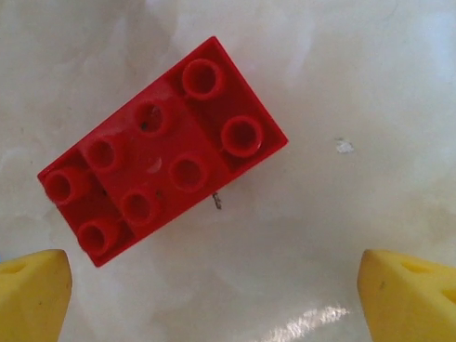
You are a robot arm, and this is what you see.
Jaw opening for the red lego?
Approximately 3.1 cm

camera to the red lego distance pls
Approximately 9.1 cm

